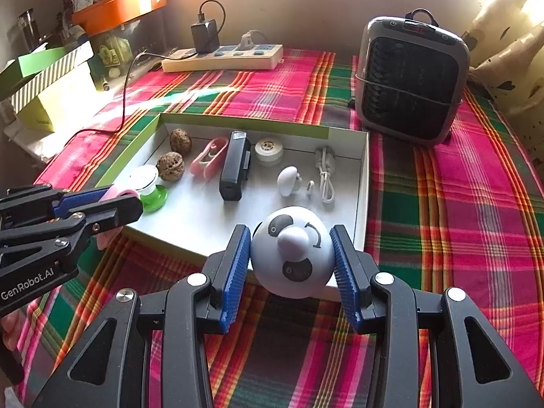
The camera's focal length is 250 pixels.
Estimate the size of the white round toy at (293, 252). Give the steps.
Physical size ≈ 3.8 cm
Endpoints: (251, 263), (332, 243)
Size in the image = √((332 − 251)² + (263 − 243)²) = 83 px
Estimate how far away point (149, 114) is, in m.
0.338
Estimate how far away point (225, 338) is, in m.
0.137
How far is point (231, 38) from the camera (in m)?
0.558
